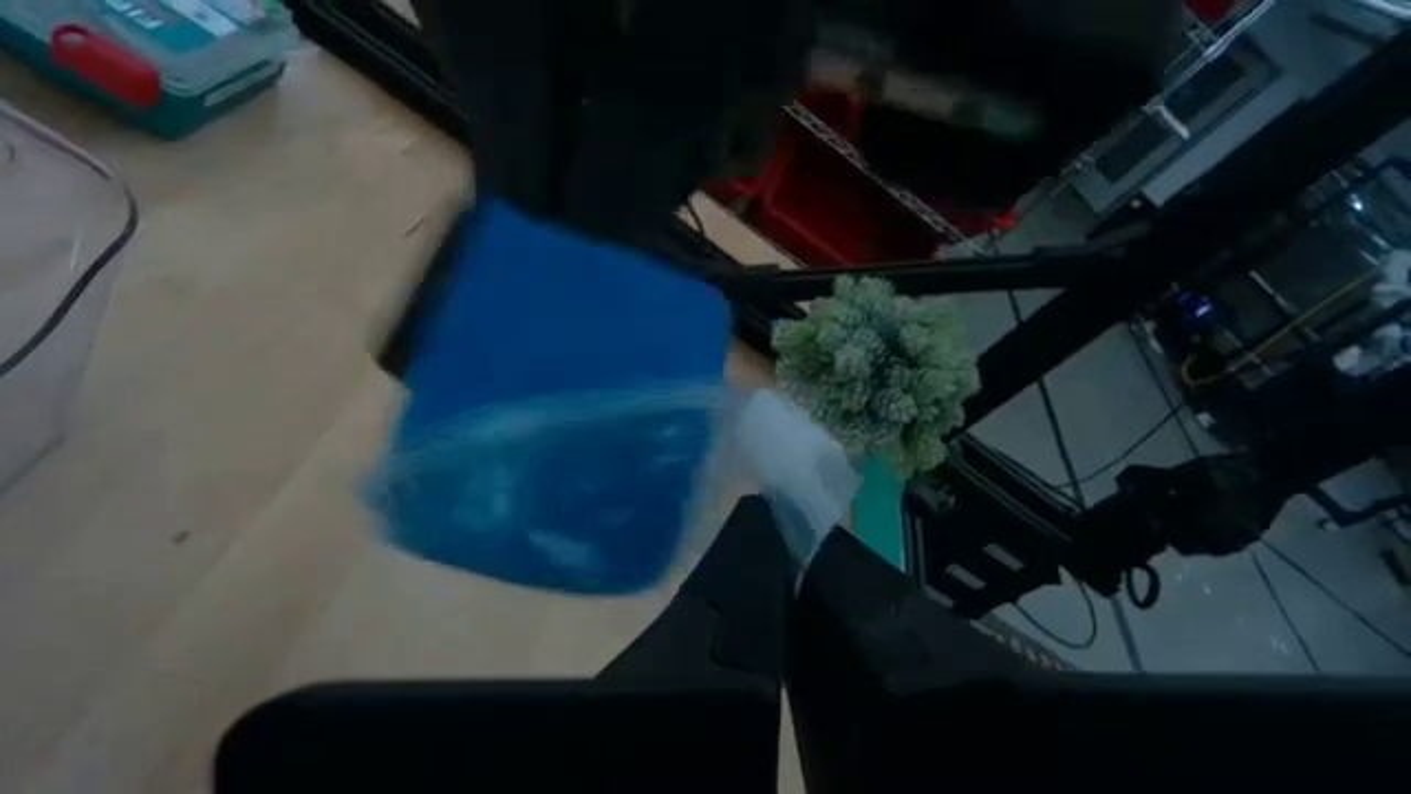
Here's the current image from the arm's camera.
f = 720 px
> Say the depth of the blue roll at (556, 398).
Approximately 11.4 centimeters
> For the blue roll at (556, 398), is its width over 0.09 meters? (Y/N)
N
